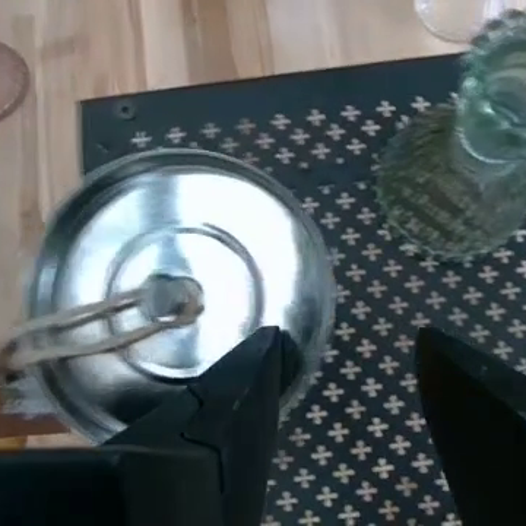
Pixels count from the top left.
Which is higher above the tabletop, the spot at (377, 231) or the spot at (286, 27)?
The spot at (377, 231).
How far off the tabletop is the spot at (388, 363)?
13.6 cm.
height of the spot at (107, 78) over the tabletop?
0.0 cm.
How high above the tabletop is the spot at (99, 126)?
13.6 cm.
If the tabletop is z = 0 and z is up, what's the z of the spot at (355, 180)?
13.6 cm.
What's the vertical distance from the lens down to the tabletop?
33.8 cm.
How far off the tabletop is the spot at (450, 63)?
13.7 cm.
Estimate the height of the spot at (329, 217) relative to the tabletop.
13.6 cm.
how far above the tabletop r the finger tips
22.7 cm.
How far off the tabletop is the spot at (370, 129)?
13.6 cm.
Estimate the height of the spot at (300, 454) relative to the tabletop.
13.6 cm.
